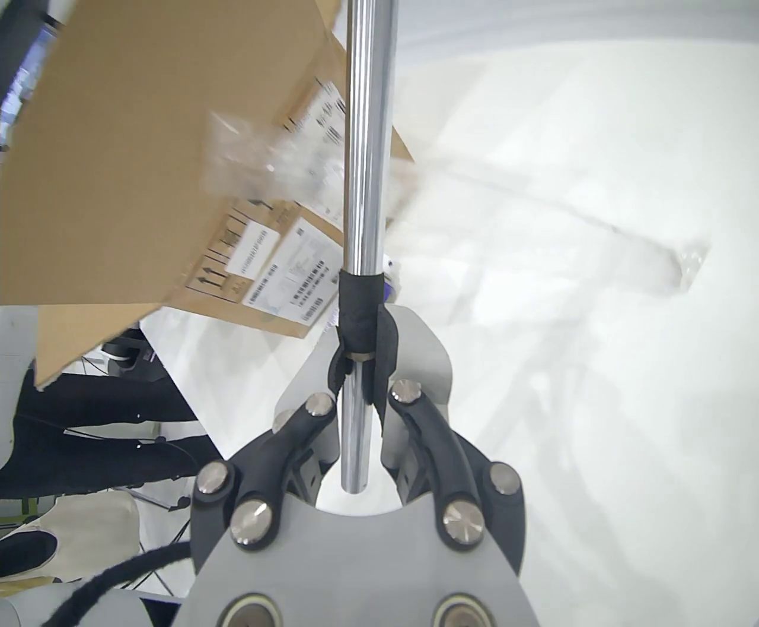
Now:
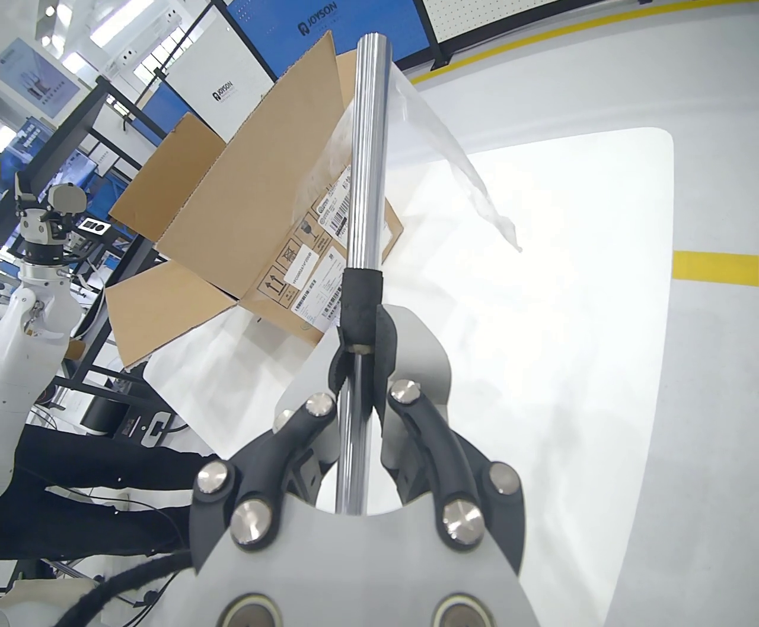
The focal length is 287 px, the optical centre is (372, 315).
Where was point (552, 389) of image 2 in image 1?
[649, 508]
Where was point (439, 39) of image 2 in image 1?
out of view
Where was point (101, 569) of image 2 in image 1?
hidden
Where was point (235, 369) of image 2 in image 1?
[217, 345]
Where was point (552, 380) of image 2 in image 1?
[652, 493]
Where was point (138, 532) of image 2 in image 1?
[161, 464]
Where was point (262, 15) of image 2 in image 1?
out of view
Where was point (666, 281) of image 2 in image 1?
out of view
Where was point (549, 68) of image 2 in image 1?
out of view
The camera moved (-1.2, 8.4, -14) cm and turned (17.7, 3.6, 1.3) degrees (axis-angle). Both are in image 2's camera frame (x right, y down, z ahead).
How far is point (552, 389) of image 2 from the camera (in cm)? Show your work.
Same point in image 1: (649, 508)
Lens distortion: too large to triangulate
Estimated depth ≈ 26.5 cm
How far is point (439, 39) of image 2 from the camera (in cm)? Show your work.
Same point in image 1: out of view, so can't triangulate
Estimated depth ≈ 184.1 cm
